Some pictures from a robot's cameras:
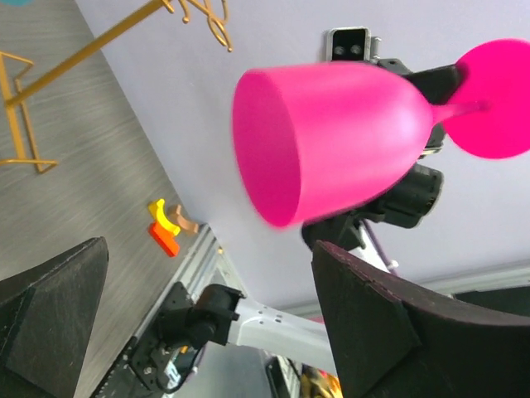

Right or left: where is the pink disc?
right
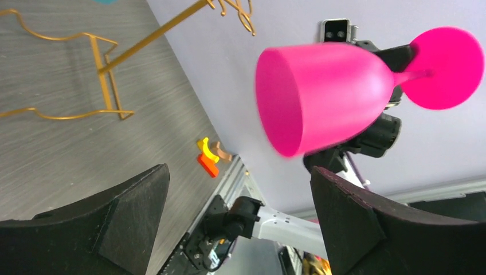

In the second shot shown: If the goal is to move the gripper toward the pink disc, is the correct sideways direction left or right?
right
